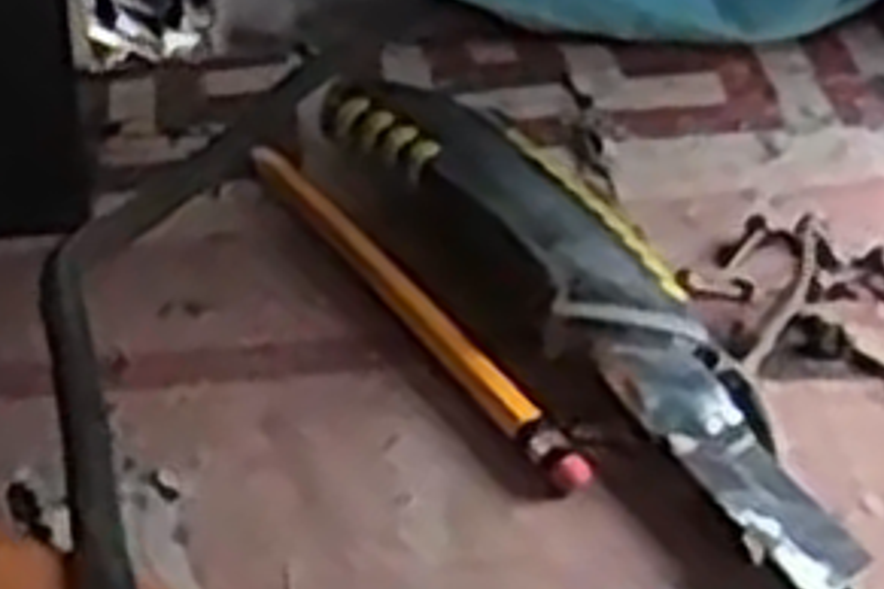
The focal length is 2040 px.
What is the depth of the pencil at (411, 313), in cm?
43.0
